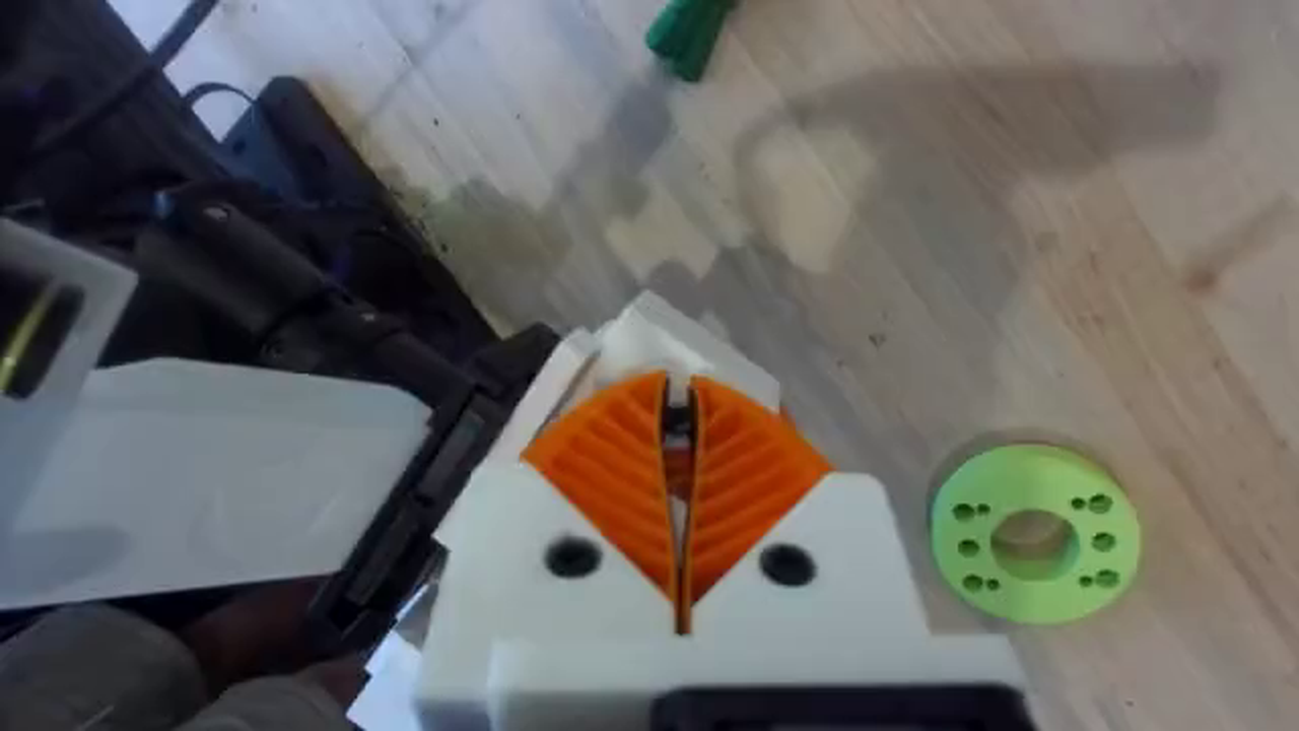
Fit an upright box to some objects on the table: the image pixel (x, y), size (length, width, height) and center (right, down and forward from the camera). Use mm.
1. green ring: [1103, 557]; [88, 86, 20]; [182, 78, 354] mm

